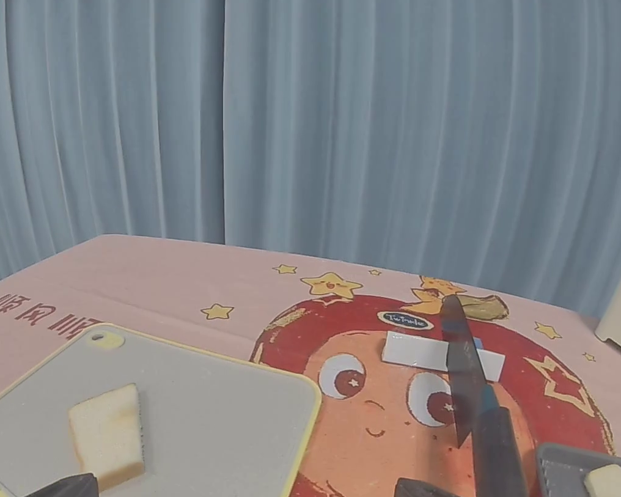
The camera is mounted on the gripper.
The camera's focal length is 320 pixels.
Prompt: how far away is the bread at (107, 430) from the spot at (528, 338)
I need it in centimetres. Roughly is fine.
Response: 45 centimetres

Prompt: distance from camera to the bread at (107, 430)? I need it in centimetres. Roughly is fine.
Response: 16 centimetres

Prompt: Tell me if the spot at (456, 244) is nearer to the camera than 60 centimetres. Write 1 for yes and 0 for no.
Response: 0

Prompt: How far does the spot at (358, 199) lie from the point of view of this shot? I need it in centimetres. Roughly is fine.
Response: 97 centimetres

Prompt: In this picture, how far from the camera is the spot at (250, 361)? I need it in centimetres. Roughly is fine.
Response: 27 centimetres

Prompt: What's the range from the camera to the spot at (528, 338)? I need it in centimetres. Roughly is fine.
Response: 36 centimetres

